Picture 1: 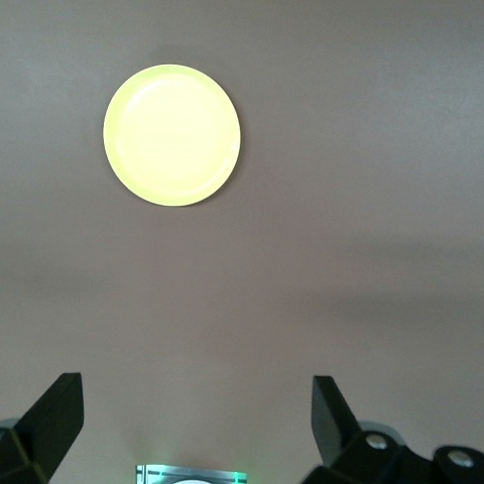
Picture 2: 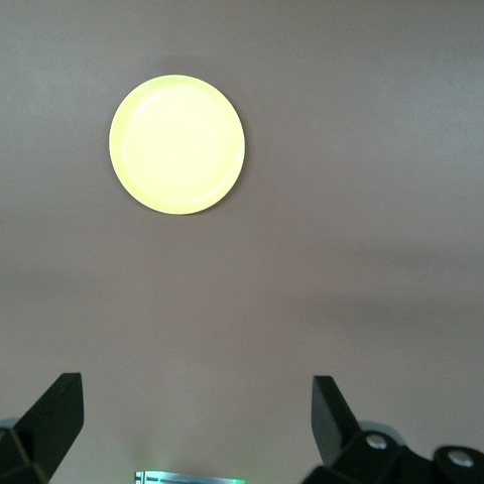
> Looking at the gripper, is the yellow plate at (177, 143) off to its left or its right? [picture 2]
left
